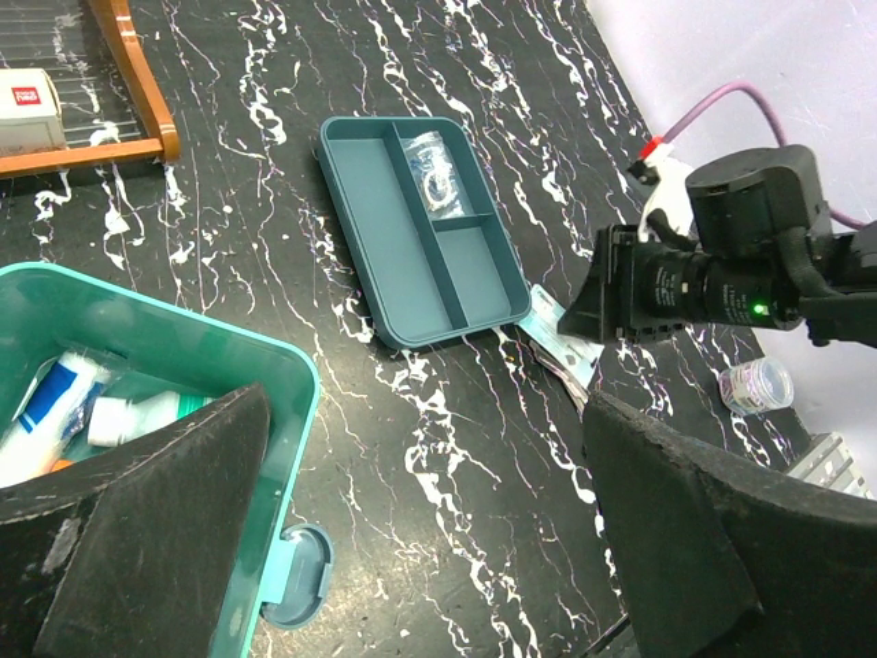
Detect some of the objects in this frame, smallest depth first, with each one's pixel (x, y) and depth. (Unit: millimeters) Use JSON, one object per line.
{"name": "green plastic bin", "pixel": [47, 307], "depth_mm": 274}
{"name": "blue and white tube", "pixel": [55, 411], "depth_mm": 297}
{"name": "white bottle", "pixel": [113, 422], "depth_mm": 309}
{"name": "white cardboard box", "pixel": [30, 114], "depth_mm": 320}
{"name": "wooden rack", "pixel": [74, 154], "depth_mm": 351}
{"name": "teal divided tray", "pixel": [425, 281], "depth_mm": 487}
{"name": "clear plastic bag", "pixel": [441, 191], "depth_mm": 511}
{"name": "clear plastic jar", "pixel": [763, 384], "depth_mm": 601}

